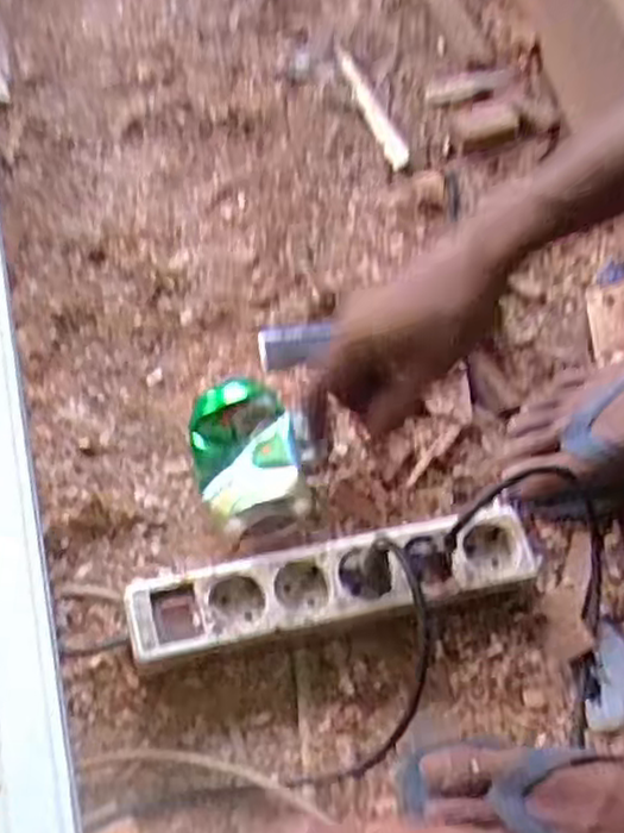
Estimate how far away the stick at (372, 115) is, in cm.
84.1
